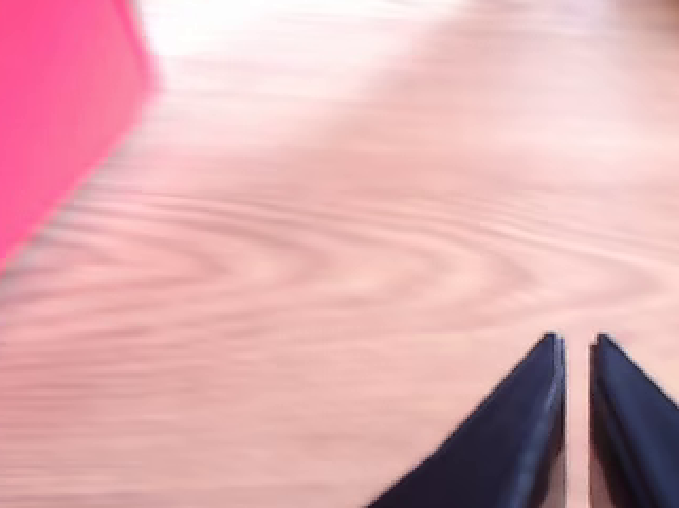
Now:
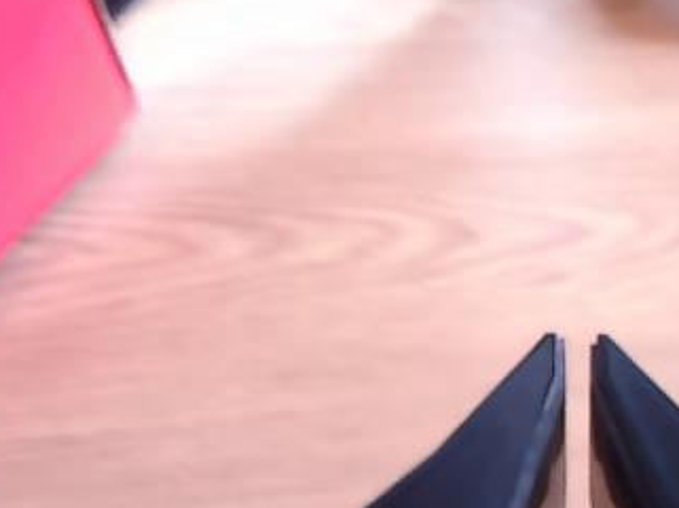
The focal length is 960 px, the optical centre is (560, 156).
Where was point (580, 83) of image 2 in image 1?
[648, 95]
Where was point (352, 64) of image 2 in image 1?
[396, 48]
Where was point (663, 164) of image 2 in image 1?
out of view
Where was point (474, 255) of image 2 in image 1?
[531, 301]
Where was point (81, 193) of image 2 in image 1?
[97, 185]
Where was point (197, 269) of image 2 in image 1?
[225, 292]
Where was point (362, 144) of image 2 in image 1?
[408, 151]
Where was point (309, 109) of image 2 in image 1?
[350, 100]
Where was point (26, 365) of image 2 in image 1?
[35, 396]
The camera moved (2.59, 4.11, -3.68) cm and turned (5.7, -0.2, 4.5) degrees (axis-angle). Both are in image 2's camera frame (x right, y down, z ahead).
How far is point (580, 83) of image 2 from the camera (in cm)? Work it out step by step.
Same point in image 1: (648, 95)
Lens distortion: small
With the camera's turn undone = (648, 95) rotated by (-5.7, 0.2, -4.5) degrees = (650, 184)
Parallax in y = 184 - 83 = 101 px
Pixels from centre = 184 - 156 = 28 px
Depth = (focal length * move down - pixels from centre * move ahead) / parallax = (960 * 4.11 - 28 * (-3.68)) / 101 = (3945.6 - (-103.04)) / 101 = 4048.64 / 101 = 40.1 cm
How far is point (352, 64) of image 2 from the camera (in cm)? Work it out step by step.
Same point in image 1: (396, 48)
Lens distortion: small
With the camera's turn undone = (396, 48) rotated by (-5.7, 0.2, -4.5) degrees = (396, 157)
Parallax in y = 157 - 64 = 93 px
Pixels from centre = 157 - 156 = 1 px
Depth = (focal length * move down - pixels from centre * move ahead) / parallax = (960 * 4.11 - 1 * (-3.68)) / 93 = (3945.6 - (-3.68)) / 93 = 3949.28 / 93 = 42.5 cm
